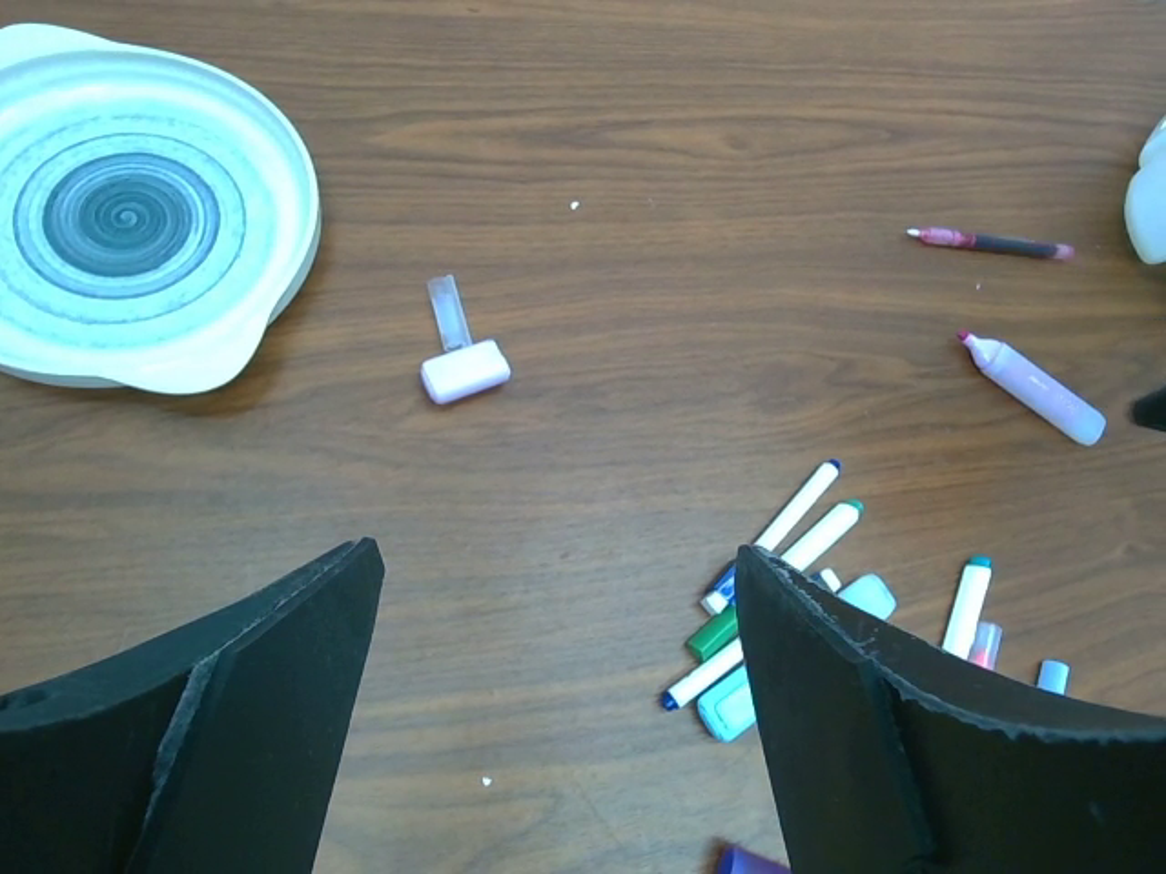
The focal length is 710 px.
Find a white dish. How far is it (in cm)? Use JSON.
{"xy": [159, 192], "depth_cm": 35.7}
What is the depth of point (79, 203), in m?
0.347
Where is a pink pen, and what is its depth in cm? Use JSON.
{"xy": [993, 355], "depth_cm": 42.5}
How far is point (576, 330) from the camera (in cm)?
39.1
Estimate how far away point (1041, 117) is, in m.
0.522
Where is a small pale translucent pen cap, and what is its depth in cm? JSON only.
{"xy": [986, 647], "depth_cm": 36.7}
